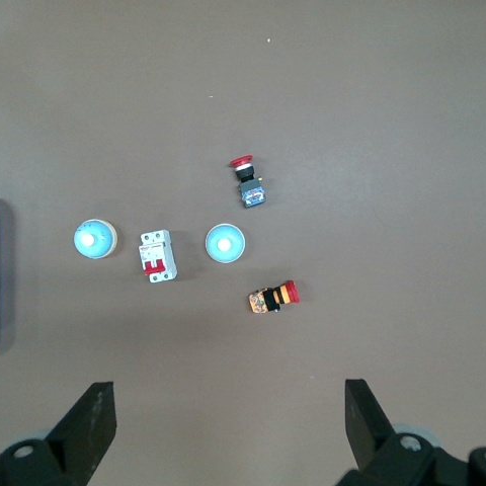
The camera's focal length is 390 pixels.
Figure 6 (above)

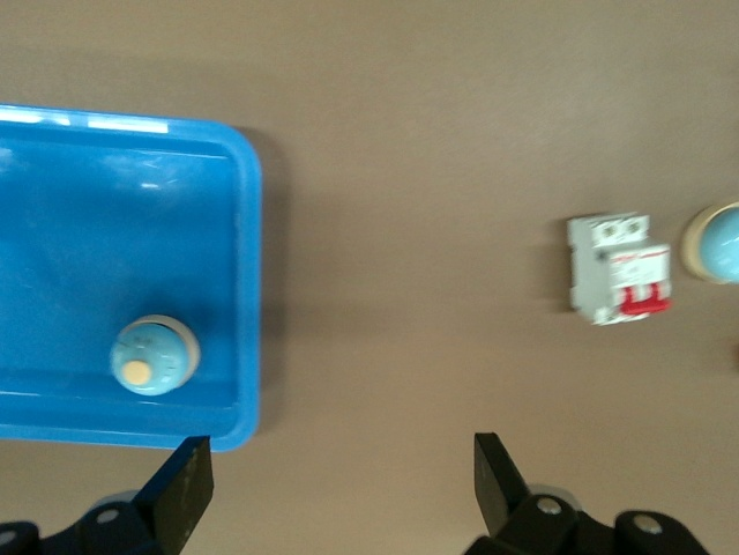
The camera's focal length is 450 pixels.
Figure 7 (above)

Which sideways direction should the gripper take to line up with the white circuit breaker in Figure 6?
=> left
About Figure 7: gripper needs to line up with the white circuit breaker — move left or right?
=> right
